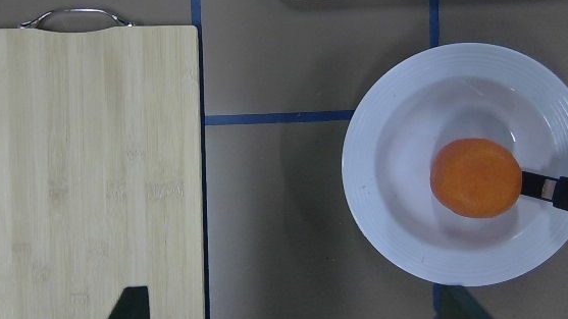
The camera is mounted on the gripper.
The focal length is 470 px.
Quick check: fingertips to the white round plate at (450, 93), along the approach axis, how far? Looks like 315 mm.
If we only count the gripper's forward direction, how far is the orange from the fingertips? Roughly 257 mm.
Lateral offset direction of the bamboo cutting board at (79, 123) relative to the TCP: left or right? Left, no doubt.
How much approach distance remains between the fingertips and the bamboo cutting board? 315 mm from the fingertips.
